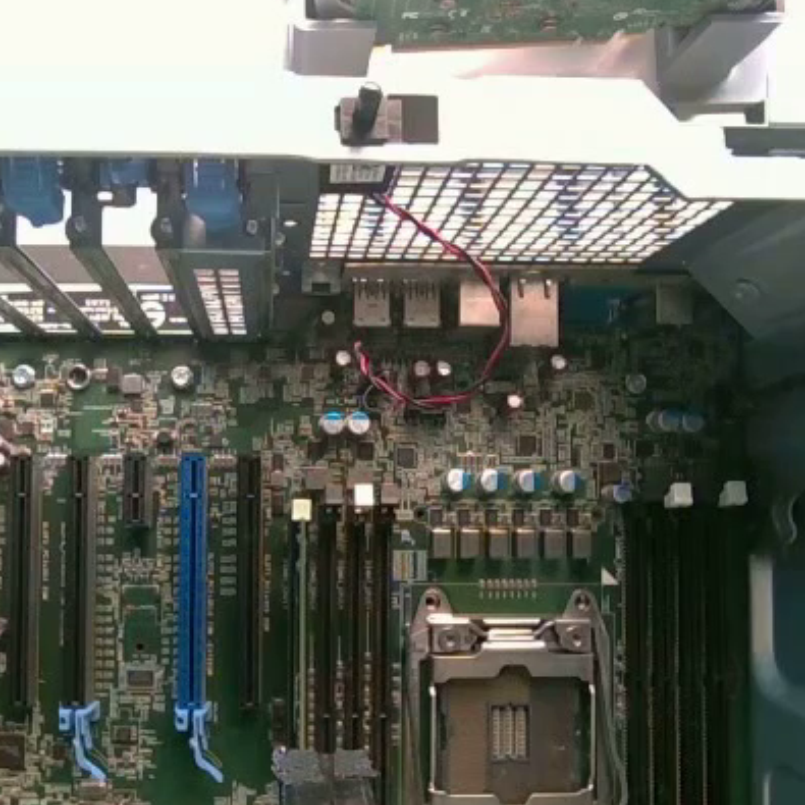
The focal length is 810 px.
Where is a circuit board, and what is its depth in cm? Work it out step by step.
Location: (453, 7)
Edge pixels: (357, 8), (763, 8)
Apparent size = 763 - 357 = 406 px
Physical size: about 14.6 cm
Depth = focal length * physical size / apparent size = 810 * 14.6 / 406 = 29.1 cm
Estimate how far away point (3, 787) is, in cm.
29.0
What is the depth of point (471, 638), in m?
0.294
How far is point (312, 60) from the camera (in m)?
0.300
